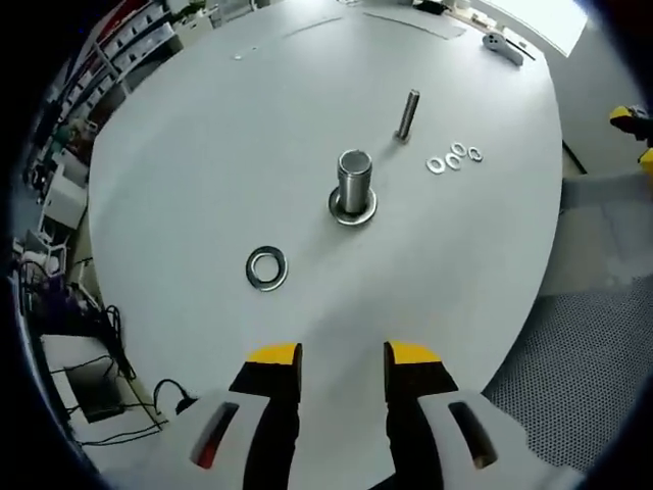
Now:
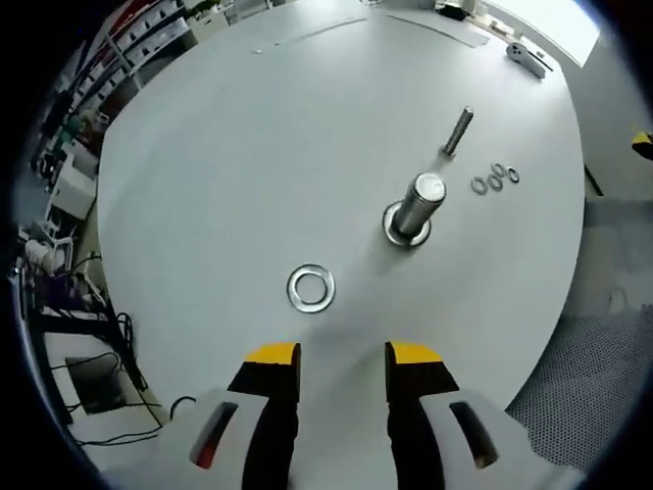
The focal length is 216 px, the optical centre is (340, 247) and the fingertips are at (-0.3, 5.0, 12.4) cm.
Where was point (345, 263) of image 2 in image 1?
[297, 243]
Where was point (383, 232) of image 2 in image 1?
[329, 212]
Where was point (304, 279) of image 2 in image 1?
[260, 260]
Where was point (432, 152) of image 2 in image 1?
[387, 138]
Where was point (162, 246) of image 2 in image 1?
[147, 242]
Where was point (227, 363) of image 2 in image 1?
[208, 349]
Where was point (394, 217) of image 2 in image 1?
[339, 198]
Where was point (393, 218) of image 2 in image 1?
[339, 199]
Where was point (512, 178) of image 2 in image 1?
[475, 157]
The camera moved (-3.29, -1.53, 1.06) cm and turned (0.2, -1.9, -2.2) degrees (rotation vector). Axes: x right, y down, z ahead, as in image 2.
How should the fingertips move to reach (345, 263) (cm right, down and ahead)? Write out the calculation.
In image 1: (297, 243)
Lens distortion: small
Corrected for the turn = (297, 243) rotated by (-0.2, 1.9, 2.2) degrees = (305, 242)
Parallax in x = 305 - 345 = -40 px
Pixels from centre = 305 - 340 = -35 px
Depth = (focal length * move right - pixels from centre * move ahead) / parallax = (216 * (-3.29) - (-35) * 1.06) / (-40) = (-710.64 - (-37.1)) / (-40) = -673.54 / (-40) = 16.8 cm
Right of the camera = (x - centre x) * depth / focal length = (345 - 340) * 16.8 / 216 = 0.4 cm
Down from the camera = (y - centre y) * depth / focal length = (263 - 247) * 16.8 / 216 = 1.2 cm
Offset = (right, down, depth) - fingertips = (0.4, 1.2, 16.8) - (-0.3, 5.0, 12.4) = (0.7, -3.8, 4.4) cm
Between the fingers? no
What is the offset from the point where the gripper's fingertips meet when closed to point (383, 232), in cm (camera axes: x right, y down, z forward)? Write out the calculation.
In image 1: (329, 212)
Lens distortion: small
Corrected for the turn = (329, 212) rotated by (-0.2, 1.9, 2.2) degrees = (338, 213)
Parallax in x = 338 - 383 = -45 px
Pixels from centre = 338 - 340 = -2 px
Depth = (focal length * move right - pixels from centre * move ahead) / parallax = (216 * (-3.29) - (-2) * 1.06) / (-45) = (-710.64 - (-2.12)) / (-45) = -708.52 / (-45) = 15.7 cm
Right of the camera = (x - centre x) * depth / focal length = (383 - 340) * 15.7 / 216 = 3.1 cm
Down from the camera = (y - centre y) * depth / focal length = (232 - 247) * 15.7 / 216 = -1.1 cm
Offset = (right, down, depth) - fingertips = (3.1, -1.1, 15.7) - (-0.3, 5.0, 12.4) = (3.4, -6.1, 3.3) cm
Between the fingers? no
